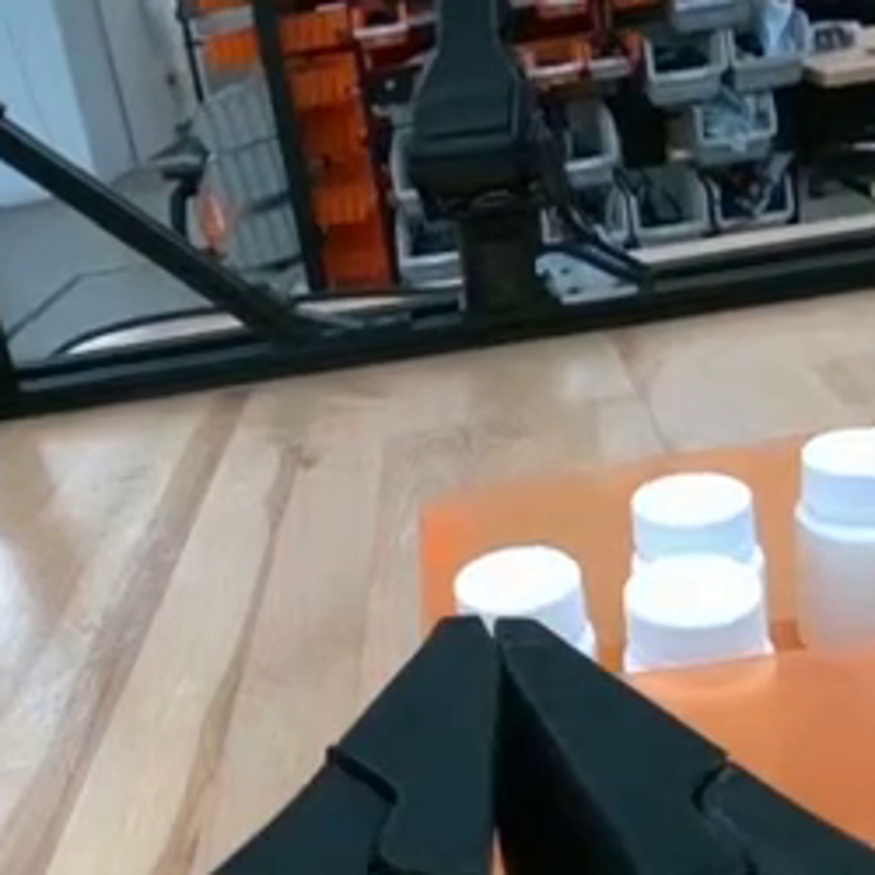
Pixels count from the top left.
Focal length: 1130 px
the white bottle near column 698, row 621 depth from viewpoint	28.2 cm
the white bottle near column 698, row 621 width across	3.5 cm
